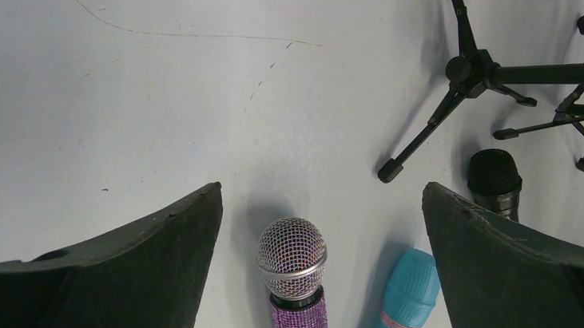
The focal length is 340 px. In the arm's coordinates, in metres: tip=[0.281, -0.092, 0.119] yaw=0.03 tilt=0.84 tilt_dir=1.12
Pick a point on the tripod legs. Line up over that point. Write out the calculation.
Tripod legs: at (437, 118)
Spot straight below the gripper: (251, 151)
Offset right in the image ≈ 0.161 m
Offset up in the image ≈ 0.018 m
Image right, in the arm's axes = (cos(yaw), sin(yaw)) = (cos(0.03), sin(0.03)) = (1.000, 0.030)
Image up, in the arm's axes = (-sin(yaw), cos(yaw)) = (-0.030, 1.000)
Move = offset right * image right + offset up * image up = 0.161 * (1.000, 0.030) + 0.018 * (-0.030, 1.000) = (0.160, 0.023) m
New position = tip + move = (0.281, -0.092) + (0.160, 0.023) = (0.441, -0.069) m
Length of the move = sqrt(0.160^2 + 0.023^2) = 0.162 m
Lined up already (within 0.02 m)? 0.162 >= 0.02, so no
